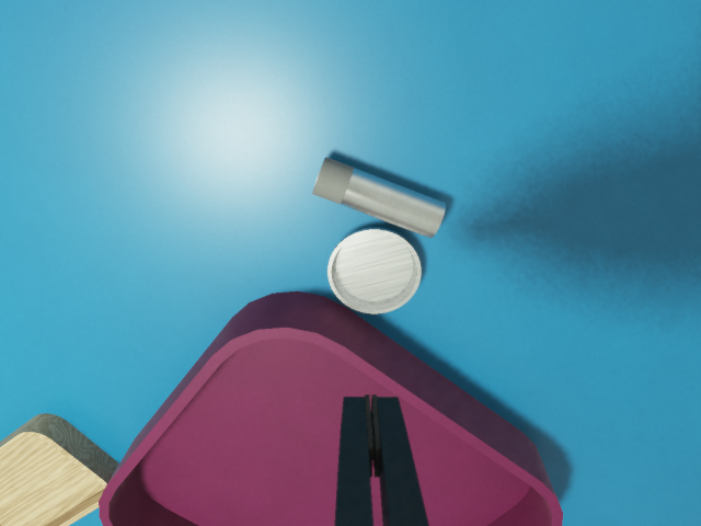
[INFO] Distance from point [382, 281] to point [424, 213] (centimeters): 5.6
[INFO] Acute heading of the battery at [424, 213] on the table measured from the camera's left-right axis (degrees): 21
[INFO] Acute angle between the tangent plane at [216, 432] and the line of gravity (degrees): 90
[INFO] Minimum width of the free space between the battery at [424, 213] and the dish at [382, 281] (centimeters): 0.5
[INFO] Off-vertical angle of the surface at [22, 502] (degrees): 90
